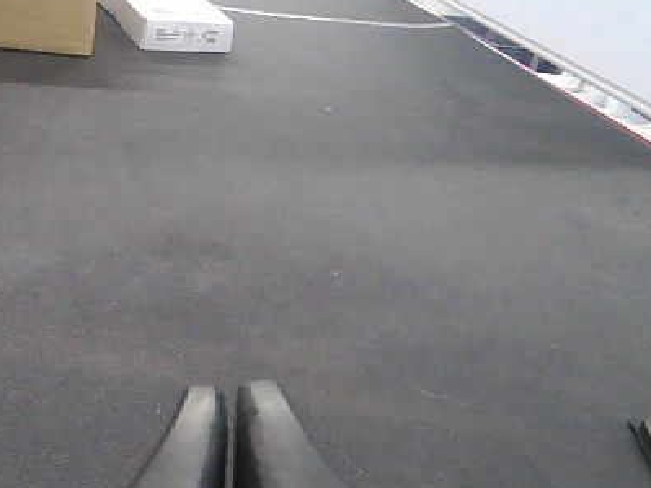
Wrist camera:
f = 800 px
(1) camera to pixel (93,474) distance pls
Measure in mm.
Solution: 443 millimeters
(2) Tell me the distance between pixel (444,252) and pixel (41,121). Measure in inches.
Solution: 15.4 inches
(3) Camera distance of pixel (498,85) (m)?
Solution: 1.317 meters
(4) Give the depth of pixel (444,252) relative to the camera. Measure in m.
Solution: 0.758 meters
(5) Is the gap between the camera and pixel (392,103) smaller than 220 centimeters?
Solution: Yes
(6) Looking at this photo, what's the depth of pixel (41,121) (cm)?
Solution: 72.6 centimeters
